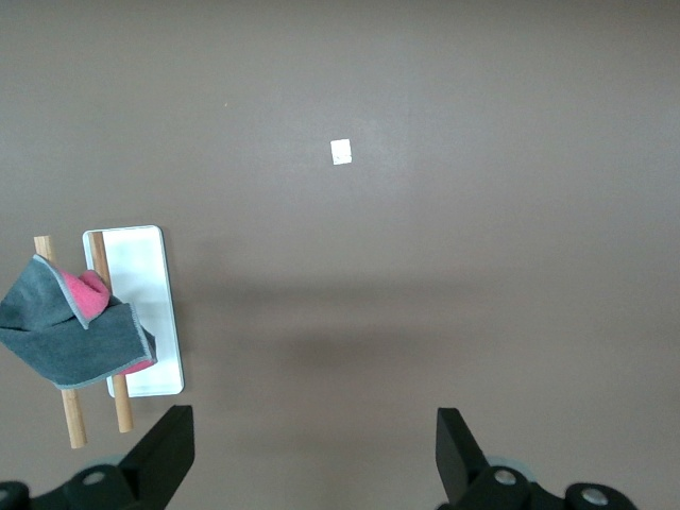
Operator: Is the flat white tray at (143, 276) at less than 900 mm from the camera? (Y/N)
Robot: Y
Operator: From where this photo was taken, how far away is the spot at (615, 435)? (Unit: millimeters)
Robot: 589
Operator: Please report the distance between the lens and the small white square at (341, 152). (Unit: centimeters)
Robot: 54.0
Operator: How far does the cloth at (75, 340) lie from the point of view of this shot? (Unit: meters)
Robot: 0.432
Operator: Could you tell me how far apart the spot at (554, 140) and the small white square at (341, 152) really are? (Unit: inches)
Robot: 10.9
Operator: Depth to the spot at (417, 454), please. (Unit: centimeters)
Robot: 59.9
